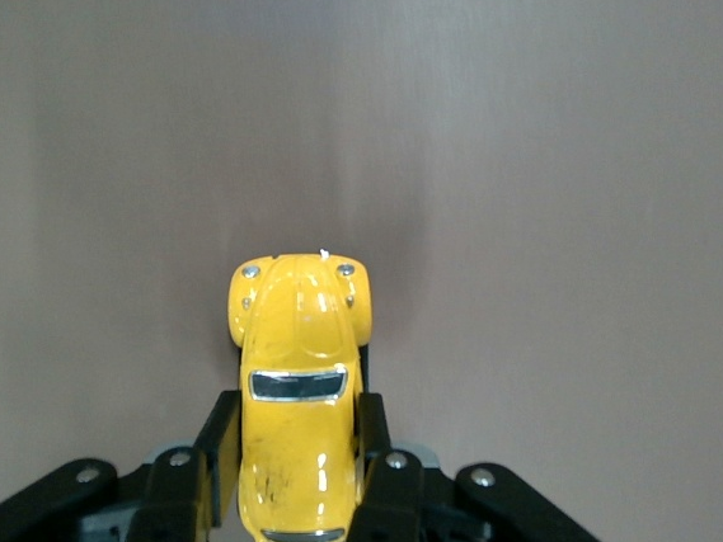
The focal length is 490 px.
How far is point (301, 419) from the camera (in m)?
0.141
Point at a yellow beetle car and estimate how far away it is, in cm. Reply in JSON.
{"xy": [300, 309], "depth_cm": 14.6}
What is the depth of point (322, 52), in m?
0.171
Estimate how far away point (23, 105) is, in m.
0.173
